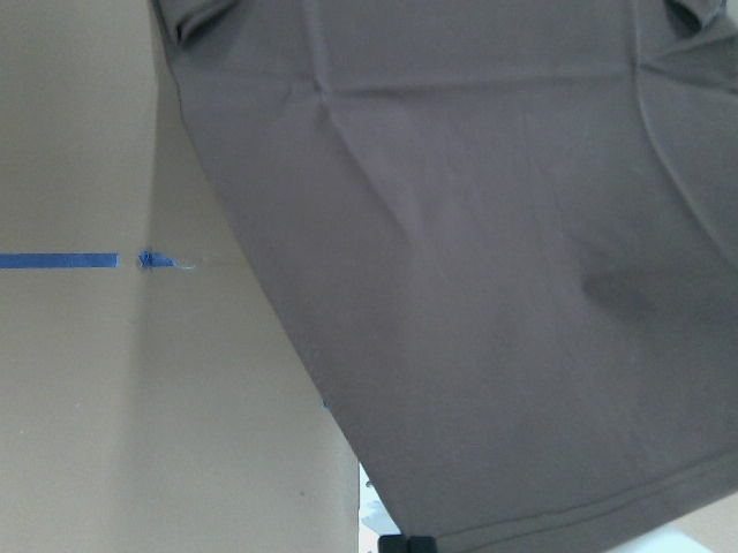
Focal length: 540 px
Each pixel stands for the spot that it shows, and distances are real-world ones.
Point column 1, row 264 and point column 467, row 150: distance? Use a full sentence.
From point column 1, row 264 to point column 467, row 150 it is 34 cm.
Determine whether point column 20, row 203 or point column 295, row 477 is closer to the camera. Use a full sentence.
Of point column 20, row 203 and point column 295, row 477, nearest the camera position is point column 20, row 203.
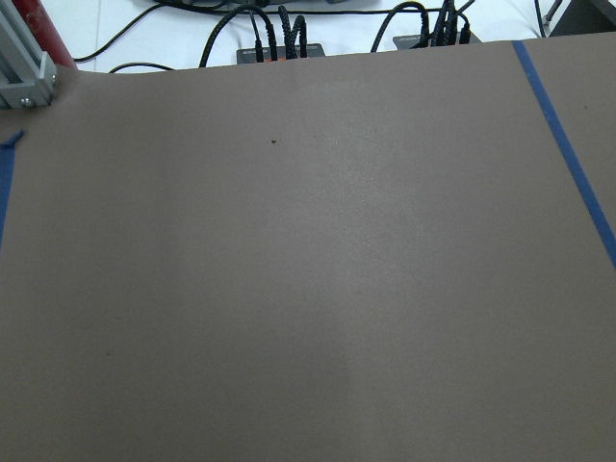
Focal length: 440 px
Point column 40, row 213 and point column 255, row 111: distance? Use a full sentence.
From point column 40, row 213 to point column 255, row 111 it is 16 cm.
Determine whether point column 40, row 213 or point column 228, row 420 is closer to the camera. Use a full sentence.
Of point column 40, row 213 and point column 228, row 420, nearest the camera position is point column 228, row 420.
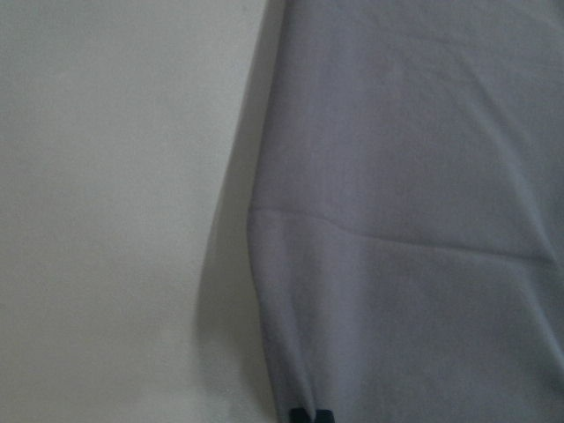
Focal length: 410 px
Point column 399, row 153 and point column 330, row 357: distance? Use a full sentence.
From point column 399, row 153 to point column 330, row 357 it is 11 cm.
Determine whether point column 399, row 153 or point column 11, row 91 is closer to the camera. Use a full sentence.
Of point column 399, row 153 and point column 11, row 91, nearest the camera position is point column 11, row 91.
